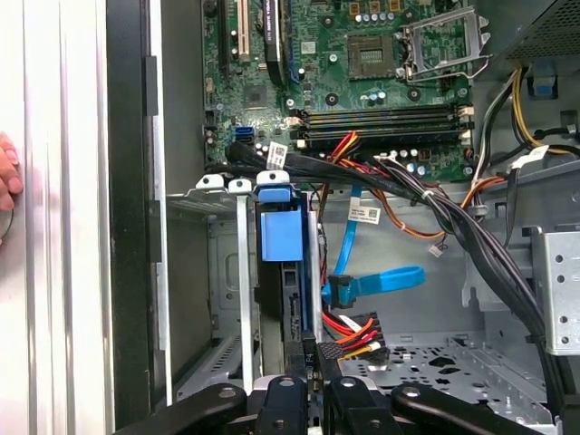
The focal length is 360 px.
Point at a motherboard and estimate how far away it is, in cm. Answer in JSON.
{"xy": [303, 72], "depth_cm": 32.5}
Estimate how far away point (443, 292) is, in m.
0.335
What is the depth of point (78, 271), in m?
0.363
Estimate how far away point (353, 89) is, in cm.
33.2
